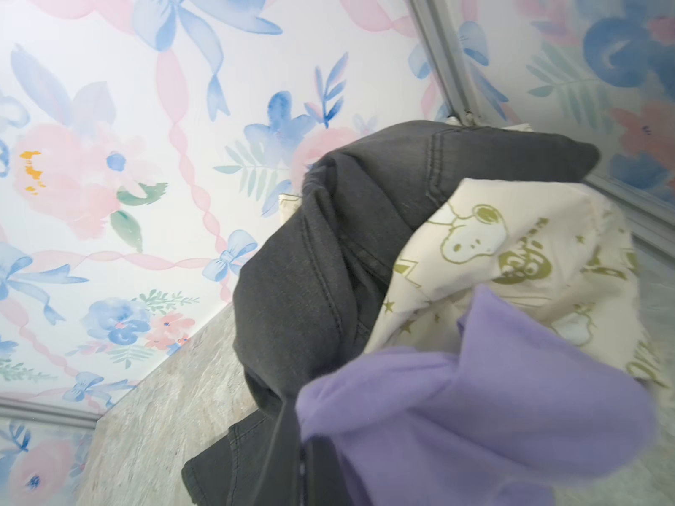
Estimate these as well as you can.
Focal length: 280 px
Depth of the surface at (98,245) from the viewer?
Answer: Depth: 48.1 cm.
Would you say the surface at (54,26) or the surface at (136,419) is farther from the camera?
Answer: The surface at (136,419) is the farther one.
What depth does the camera see the surface at (384,125) at?
Answer: Depth: 52.3 cm.
How far is the surface at (201,294) located from the surface at (136,419)?
Answer: Just about 33.0 cm.
how much deeper in the frame is the surface at (201,294) than the surface at (493,51)
Answer: The gap is 22.5 cm.
